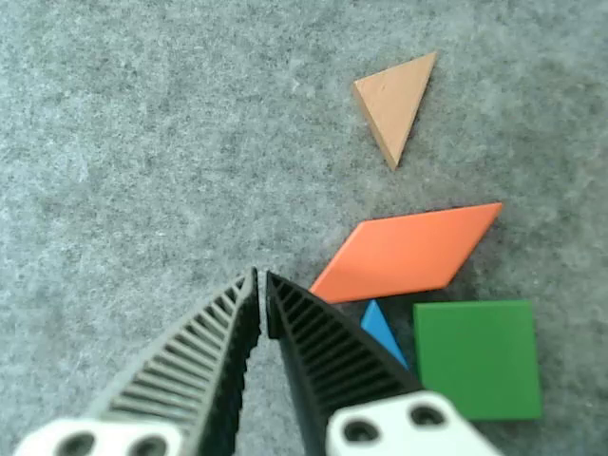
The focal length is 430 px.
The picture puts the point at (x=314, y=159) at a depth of 157mm.
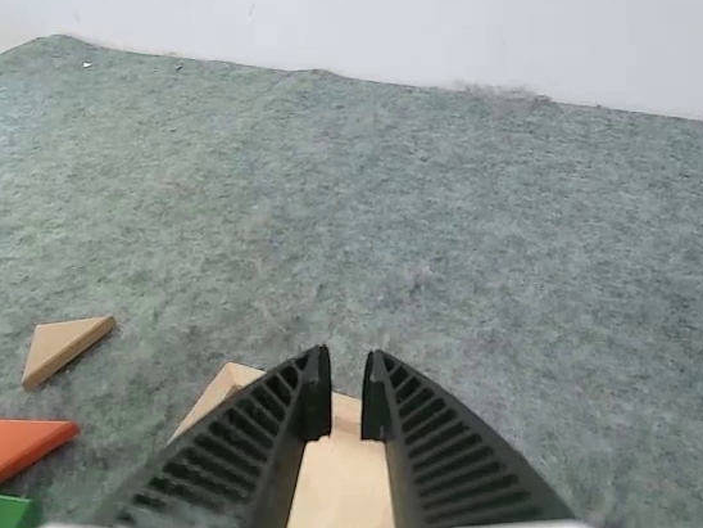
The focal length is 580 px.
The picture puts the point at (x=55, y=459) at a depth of 247mm.
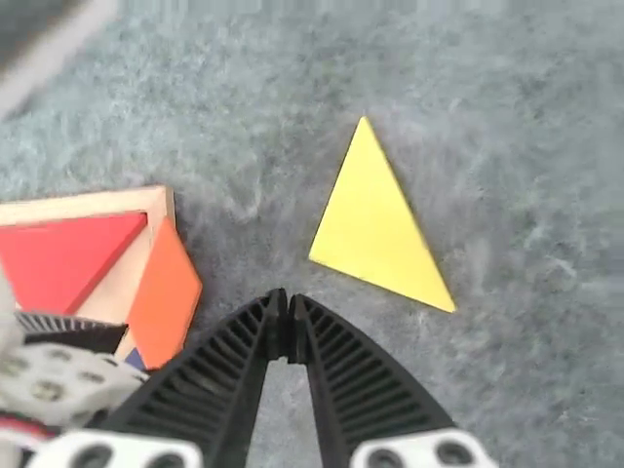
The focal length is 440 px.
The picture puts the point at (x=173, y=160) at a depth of 216mm.
